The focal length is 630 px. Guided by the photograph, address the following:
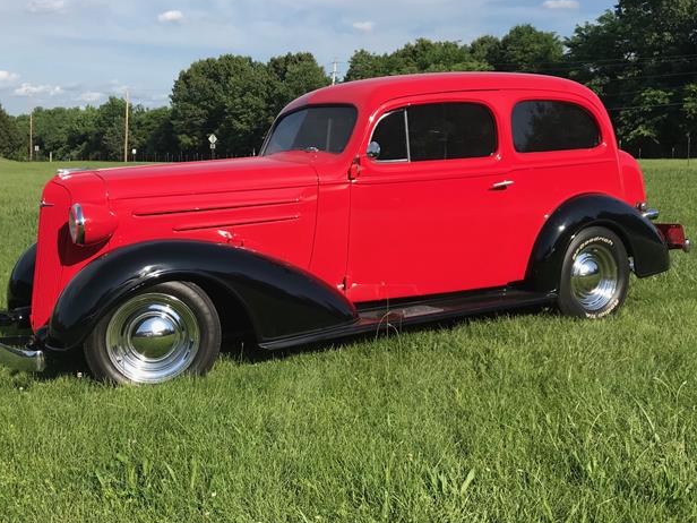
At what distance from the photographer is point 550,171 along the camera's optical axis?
4.84 m

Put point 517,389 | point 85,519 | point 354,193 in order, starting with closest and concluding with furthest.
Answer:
point 85,519 → point 517,389 → point 354,193

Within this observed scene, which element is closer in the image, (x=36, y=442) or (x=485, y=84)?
(x=36, y=442)

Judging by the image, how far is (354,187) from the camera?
13.8 ft

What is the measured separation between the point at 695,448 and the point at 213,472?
209cm

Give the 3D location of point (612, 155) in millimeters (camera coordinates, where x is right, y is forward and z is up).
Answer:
(2200, 5215, 881)

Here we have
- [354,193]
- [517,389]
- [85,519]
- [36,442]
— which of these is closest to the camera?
[85,519]

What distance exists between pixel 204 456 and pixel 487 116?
10.6ft

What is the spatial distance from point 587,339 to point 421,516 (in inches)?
96.1

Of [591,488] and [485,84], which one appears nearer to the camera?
[591,488]

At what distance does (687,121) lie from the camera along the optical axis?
185ft

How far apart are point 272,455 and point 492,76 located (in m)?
3.45

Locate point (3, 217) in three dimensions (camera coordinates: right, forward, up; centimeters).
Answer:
(-659, 1207, 83)

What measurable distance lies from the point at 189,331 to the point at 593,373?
93.6 inches

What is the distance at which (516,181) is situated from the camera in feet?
15.4

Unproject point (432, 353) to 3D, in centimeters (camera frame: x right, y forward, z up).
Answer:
(55, 407, -60)

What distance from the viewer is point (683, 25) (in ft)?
200

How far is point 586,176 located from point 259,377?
310 centimetres

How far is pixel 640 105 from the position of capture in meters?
58.6

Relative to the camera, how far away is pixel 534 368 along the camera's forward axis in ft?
12.3

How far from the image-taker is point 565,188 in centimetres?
494

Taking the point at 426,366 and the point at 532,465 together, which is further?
the point at 426,366

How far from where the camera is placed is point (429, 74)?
4882 millimetres
